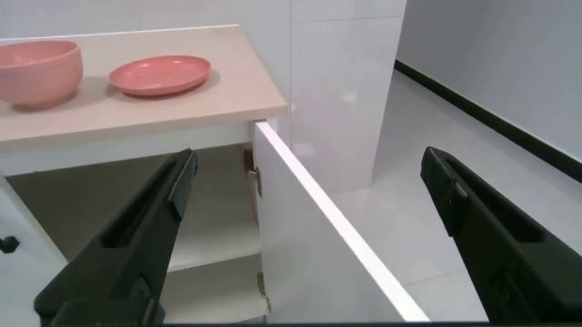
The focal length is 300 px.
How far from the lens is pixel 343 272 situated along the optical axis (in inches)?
11.36

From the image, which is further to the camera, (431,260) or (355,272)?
(431,260)

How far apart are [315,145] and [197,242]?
0.725 m

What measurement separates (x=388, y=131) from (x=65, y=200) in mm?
1403

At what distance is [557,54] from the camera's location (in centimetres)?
128.1

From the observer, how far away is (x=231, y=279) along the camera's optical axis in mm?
871

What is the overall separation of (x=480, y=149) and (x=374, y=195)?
68.1 cm

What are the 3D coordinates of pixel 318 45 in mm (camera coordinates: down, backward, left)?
(-407, -1018, -109)

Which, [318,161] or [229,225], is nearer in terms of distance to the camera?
[229,225]

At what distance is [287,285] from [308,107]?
2.495ft

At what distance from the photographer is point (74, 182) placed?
815 millimetres

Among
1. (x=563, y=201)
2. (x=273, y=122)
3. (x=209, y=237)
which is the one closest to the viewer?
(x=273, y=122)

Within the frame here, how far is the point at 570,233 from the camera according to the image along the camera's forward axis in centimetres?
117.4

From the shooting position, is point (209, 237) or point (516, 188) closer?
point (209, 237)

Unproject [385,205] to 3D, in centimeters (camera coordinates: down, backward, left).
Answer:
(17.5, -124.1, -41.1)

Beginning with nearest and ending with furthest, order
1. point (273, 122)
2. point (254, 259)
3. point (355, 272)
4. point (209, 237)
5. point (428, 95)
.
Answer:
point (355, 272), point (273, 122), point (209, 237), point (254, 259), point (428, 95)

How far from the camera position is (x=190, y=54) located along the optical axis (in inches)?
24.36

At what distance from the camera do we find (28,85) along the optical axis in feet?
1.360

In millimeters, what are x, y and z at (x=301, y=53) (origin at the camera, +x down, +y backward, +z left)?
(-382, -1019, -50)

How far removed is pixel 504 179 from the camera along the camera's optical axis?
1.357 m

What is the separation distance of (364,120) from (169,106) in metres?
0.956

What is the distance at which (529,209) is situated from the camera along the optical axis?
4.080 ft

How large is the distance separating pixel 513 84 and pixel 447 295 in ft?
3.827
